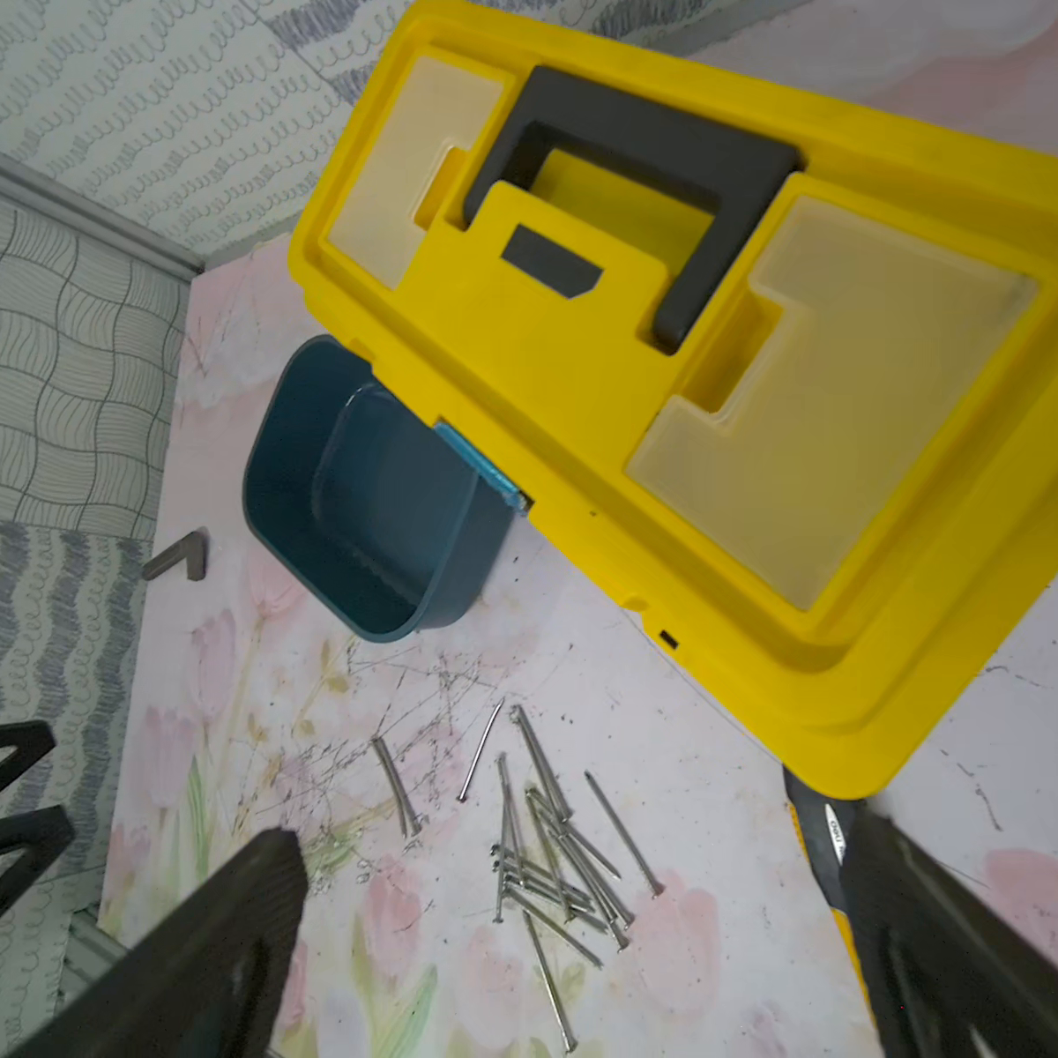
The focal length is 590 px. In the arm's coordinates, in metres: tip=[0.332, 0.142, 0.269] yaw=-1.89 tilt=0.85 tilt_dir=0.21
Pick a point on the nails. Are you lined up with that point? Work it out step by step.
Nails: pixel (553, 860)
Going straight down, the gripper lands at: (814, 733)
Gap right in the image ≈ -0.163 m
Gap up in the image ≈ -0.080 m
Image right, in the arm's axes = (cos(yaw), sin(yaw)) = (cos(-1.89), sin(-1.89)) = (-0.314, -0.949)
Image up, in the arm's axes = (-sin(yaw), cos(yaw)) = (0.949, -0.314)
Move = gap right · image right + gap up · image up = -0.163 · (-0.314, -0.949) + (-0.080) · (0.949, -0.314) = (-0.025, 0.180) m
New position = tip + move = (0.332, 0.142) + (-0.025, 0.180) = (0.307, 0.322) m
Length of the move = √((-0.025)² + 0.180²) = 0.182 m
Lined up (within 0.02 m)? 0.182 ≥ 0.02, so no
